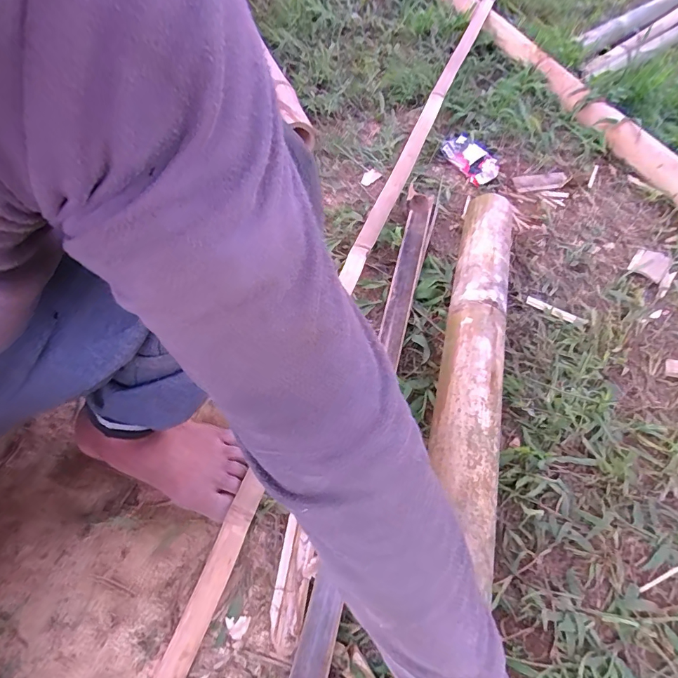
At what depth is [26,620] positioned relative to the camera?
1.463 ft

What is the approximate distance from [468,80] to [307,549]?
105.5 cm

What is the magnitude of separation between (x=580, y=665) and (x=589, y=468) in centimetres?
21.2

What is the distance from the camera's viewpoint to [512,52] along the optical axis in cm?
106.1

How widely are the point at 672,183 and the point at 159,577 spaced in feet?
3.603

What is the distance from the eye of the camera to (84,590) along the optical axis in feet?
1.517

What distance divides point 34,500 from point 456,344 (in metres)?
0.531

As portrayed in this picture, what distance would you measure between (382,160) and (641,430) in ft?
2.063

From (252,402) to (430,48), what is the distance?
44.18 inches

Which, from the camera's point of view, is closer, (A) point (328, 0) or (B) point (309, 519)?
(B) point (309, 519)

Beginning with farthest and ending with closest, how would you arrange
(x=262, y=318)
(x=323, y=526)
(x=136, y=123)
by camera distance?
(x=323, y=526) → (x=262, y=318) → (x=136, y=123)

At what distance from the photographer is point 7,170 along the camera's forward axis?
0.414ft

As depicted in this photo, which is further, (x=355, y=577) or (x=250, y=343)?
(x=355, y=577)

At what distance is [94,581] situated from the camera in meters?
0.467

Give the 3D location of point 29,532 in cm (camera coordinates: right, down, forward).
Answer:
(-35.0, 21.8, 48.5)

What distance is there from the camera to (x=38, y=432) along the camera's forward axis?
0.537 m

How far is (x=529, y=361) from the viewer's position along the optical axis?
631mm

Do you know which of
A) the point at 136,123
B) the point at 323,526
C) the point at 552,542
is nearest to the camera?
the point at 136,123

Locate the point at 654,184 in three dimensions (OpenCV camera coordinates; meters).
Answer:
(0.641, -0.313, 0.873)

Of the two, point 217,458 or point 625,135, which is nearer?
point 217,458

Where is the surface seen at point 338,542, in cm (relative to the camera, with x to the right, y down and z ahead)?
(0.0, 11.1, 23.4)

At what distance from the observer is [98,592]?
46.2 cm

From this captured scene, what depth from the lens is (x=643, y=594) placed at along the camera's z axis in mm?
480
